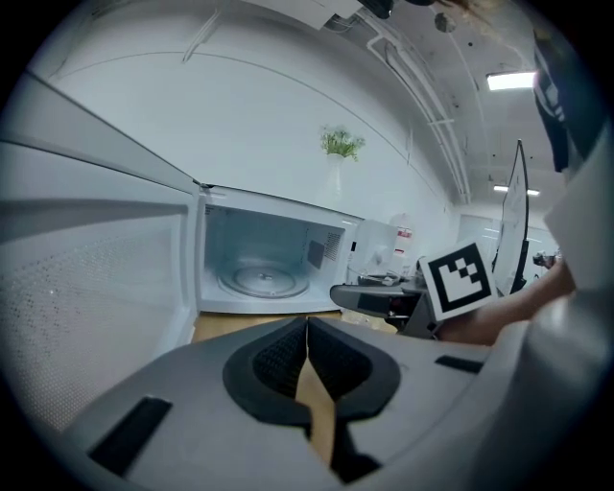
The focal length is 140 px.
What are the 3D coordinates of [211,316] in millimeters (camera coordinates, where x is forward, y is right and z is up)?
(256, -197, -150)

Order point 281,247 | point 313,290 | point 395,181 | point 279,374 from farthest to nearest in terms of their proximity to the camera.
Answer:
1. point 395,181
2. point 281,247
3. point 313,290
4. point 279,374

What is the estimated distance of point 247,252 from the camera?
0.506m

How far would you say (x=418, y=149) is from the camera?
1.803 m

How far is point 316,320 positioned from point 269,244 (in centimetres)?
46.2

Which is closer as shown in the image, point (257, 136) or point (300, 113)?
point (257, 136)

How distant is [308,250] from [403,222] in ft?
5.183

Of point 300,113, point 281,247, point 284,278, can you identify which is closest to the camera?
point 284,278

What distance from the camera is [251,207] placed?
0.238 metres

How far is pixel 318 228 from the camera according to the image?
45.0cm

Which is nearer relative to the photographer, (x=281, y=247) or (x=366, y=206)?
(x=281, y=247)

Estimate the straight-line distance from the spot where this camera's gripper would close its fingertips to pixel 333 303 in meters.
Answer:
0.264

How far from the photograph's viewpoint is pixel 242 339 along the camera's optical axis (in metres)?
0.069

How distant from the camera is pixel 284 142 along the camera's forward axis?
89.1 centimetres

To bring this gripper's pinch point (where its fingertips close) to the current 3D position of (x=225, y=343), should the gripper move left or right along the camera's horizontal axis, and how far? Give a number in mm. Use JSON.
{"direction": "left", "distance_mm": 51}

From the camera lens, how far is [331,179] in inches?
17.46

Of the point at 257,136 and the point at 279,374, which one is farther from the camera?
the point at 257,136

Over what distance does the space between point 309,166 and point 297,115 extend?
16.71 inches

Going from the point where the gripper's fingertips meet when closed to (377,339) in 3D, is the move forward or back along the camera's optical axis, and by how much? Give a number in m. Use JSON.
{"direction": "back", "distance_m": 0.041}

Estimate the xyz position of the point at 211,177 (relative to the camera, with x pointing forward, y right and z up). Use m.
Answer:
(0.732, -0.560, 0.407)

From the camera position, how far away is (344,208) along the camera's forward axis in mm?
1257

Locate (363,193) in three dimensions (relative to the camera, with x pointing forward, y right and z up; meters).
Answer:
(1.338, 0.573, 0.523)

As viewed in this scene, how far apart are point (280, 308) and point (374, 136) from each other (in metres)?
1.870

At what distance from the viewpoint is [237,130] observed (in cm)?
73.2

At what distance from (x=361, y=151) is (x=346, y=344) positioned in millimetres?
1621

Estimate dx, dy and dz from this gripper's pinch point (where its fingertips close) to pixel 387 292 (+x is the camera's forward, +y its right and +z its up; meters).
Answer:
(0.032, 0.081, 0.003)

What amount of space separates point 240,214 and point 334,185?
0.332 m
